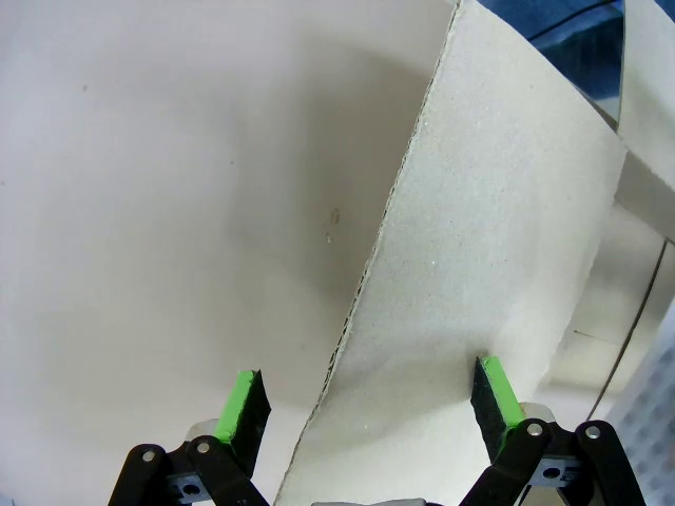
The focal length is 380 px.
How far back from the lens is the point at <348, 280>? -> 25.1 cm
Tell me how far it is between the point at <408, 428> and the point at <30, 236>. -> 27.0 cm
What's the distance between the point at <235, 445> and the point at <271, 28>? -> 22.4 cm
What's the distance from my viewpoint to the point at <30, 236>? -> 21.0 cm
Figure out whether the point at <409, 486> or the point at <235, 445> is nearer the camera. -> the point at <235, 445>
How far into the scene is the point at <271, 28>, counting from the camera? -> 20.6 cm
Estimate how far from the lens the point at <470, 391> is. -> 14.0 cm
Say the depth of the point at <408, 428>. -> 13.4 cm
